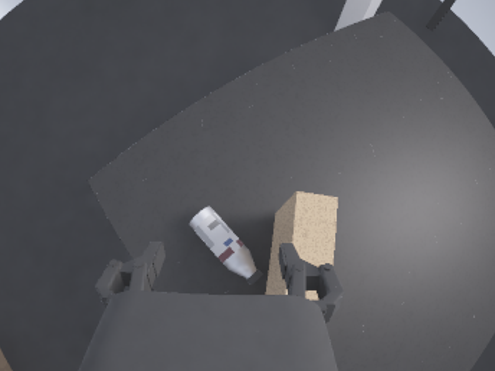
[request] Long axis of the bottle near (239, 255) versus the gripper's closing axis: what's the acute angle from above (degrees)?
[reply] 48 degrees
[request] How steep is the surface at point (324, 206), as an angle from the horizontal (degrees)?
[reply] 0 degrees
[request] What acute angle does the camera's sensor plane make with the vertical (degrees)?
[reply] 73 degrees
